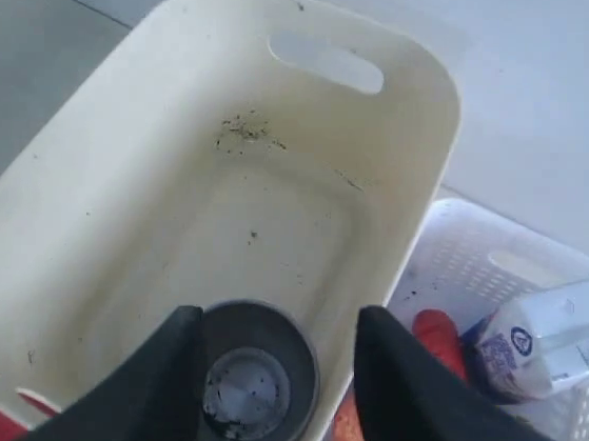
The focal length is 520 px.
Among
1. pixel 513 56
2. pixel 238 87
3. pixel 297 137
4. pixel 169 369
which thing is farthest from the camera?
pixel 297 137

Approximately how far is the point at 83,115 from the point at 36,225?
0.205 ft

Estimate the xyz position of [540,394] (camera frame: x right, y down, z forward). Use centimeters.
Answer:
(12.0, 8.5, 26.5)

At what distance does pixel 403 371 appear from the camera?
0.292 feet

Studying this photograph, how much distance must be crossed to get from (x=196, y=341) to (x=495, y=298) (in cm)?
29.0

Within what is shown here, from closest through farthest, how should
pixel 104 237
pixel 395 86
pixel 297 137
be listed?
pixel 395 86 → pixel 104 237 → pixel 297 137

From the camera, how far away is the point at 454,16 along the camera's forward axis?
277 millimetres

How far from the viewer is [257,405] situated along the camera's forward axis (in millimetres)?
321

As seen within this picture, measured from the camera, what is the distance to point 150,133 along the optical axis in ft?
1.06

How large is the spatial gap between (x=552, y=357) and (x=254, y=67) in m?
0.24

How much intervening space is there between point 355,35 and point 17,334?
0.24 m

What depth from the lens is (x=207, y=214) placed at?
0.38 m

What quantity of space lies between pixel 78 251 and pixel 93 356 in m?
0.07

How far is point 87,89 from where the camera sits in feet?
0.85

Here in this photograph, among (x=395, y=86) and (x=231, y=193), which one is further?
(x=231, y=193)

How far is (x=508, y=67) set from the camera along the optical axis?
0.28 m

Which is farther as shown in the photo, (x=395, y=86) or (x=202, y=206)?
(x=202, y=206)

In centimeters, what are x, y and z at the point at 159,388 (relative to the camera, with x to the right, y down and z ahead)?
(-2.1, 2.6, 8.2)

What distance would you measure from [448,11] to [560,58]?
0.198 ft

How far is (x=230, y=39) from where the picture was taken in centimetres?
32.6

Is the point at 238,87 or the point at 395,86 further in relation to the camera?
the point at 238,87

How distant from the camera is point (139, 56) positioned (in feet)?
0.93

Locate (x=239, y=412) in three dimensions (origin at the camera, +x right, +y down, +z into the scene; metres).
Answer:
(-0.033, 0.115, 0.319)
